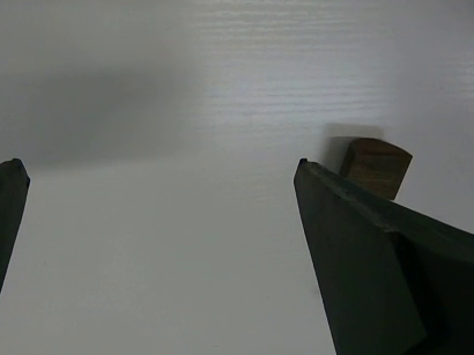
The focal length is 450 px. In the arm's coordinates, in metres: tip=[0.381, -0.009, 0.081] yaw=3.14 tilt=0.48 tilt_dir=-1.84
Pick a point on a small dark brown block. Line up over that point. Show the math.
Small dark brown block: pixel (376, 164)
Where the gripper would land: (143, 91)
Offset right in the picture ≈ 0.119 m
Offset up in the picture ≈ -0.043 m
Picture right, in the arm's axes = (cos(yaw), sin(yaw)) = (cos(3.14), sin(3.14)) = (-1.000, 0.002)
Picture up, in the arm's axes = (-sin(yaw), cos(yaw)) = (-0.002, -1.000)
Move = offset right × picture right + offset up × picture up = 0.119 × (-1.000, 0.002) + (-0.043) × (-0.002, -1.000) = (-0.119, 0.043) m
New position = tip + move = (0.381, -0.009) + (-0.119, 0.043) = (0.262, 0.034) m
Distance to move = √((-0.119)² + 0.043²) = 0.127 m
Lined up already (within 0.02 m)? 0.127 ≥ 0.02, so no
